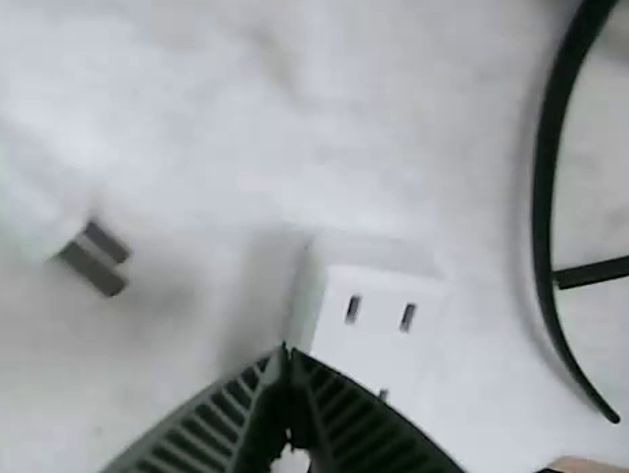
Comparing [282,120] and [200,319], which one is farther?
[200,319]

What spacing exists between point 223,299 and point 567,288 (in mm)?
84

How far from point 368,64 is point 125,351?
9.3cm

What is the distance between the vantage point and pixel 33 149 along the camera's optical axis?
128 millimetres

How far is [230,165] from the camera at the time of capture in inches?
5.22

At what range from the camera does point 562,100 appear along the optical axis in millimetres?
129

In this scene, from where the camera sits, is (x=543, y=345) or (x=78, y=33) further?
(x=543, y=345)

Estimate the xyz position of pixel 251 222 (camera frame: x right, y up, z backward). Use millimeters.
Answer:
(-14, 3, -140)

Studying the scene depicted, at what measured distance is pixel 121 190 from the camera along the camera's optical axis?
13.4 cm

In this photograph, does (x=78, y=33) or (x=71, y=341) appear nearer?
(x=78, y=33)

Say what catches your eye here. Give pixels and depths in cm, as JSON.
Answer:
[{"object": "loose white two-prong plug", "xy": [41, 229], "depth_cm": 13.8}, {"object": "white outlet socket", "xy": [373, 316], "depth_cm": 14.2}]

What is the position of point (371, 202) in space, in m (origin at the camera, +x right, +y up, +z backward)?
(0.013, 0.008, -0.139)

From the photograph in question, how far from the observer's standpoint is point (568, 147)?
0.444 feet

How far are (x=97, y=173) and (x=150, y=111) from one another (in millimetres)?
19

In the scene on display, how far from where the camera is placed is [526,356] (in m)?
0.166

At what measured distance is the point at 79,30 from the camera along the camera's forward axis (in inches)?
4.60

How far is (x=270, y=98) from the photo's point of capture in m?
0.126

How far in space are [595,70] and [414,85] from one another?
37 millimetres
